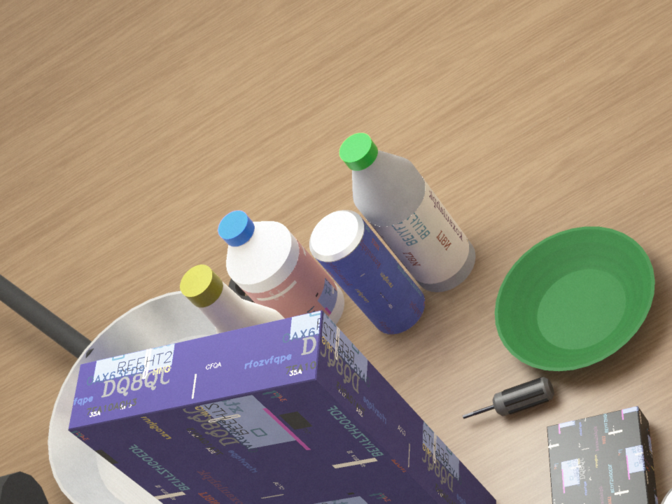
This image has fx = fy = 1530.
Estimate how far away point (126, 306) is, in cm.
158.4
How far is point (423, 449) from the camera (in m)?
1.14
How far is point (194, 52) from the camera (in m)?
1.76
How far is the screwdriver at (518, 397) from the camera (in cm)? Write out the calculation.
True span ≈ 8.2 cm
Opposite edges: (463, 417), (552, 386)
Span in pixels = sqrt((552 - 463)^2 + (417 - 386)^2) = 94 px
Depth = focal length * true span / span in pixels = 1530 * 8.2 / 94 = 133.5 cm
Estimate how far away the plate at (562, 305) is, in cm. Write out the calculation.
True span ≈ 14.3 cm
Opposite edges: (502, 342), (647, 255)
Span in pixels = sqrt((647 - 502)^2 + (342 - 255)^2) = 169 px
Depth = focal length * true span / span in pixels = 1530 * 14.3 / 169 = 129.5 cm
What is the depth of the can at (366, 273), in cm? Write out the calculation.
True span ≈ 5.2 cm
Opposite edges: (345, 291), (390, 253)
Span in pixels = sqrt((390 - 345)^2 + (291 - 253)^2) = 59 px
Depth = focal length * true span / span in pixels = 1530 * 5.2 / 59 = 134.8 cm
